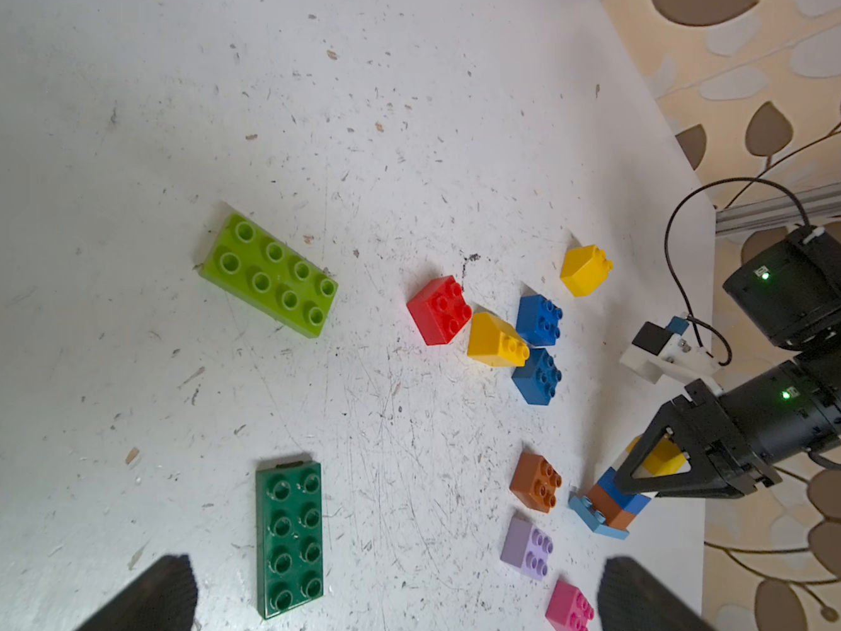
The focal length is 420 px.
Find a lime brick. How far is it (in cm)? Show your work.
Pixel: (254, 268)
Opposite edges: (217, 242), (330, 309)
Size in the image = √((330 - 217)² + (309 - 242)²) = 131 px
Real size ≈ 6.2 cm
Depth = focal length · real size / size in the image = 420 · 6.2 / 131 = 19.9 cm
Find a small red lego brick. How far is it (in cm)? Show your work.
Pixel: (439, 310)
Opposite edges: (427, 284), (454, 336)
Size in the image = √((454 - 427)² + (336 - 284)²) = 59 px
Real size ≈ 3.6 cm
Depth = focal length · real size / size in the image = 420 · 3.6 / 59 = 25.6 cm
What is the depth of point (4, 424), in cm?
15.0
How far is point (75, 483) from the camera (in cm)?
16.2
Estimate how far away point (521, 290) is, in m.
0.36
